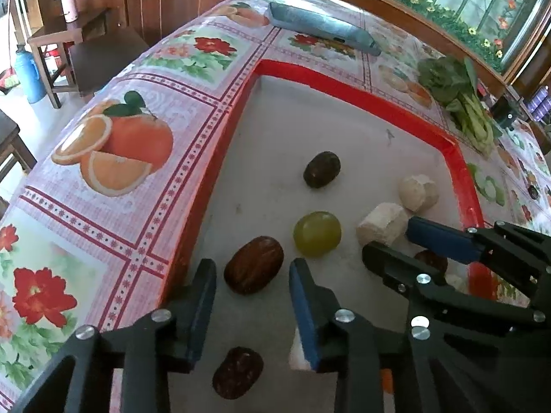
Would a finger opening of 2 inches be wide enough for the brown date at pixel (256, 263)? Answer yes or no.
Yes
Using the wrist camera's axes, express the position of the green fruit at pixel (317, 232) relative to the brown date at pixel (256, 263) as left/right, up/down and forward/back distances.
Right by 1.2 inches; up by 0.5 inches; forward by 0.5 inches
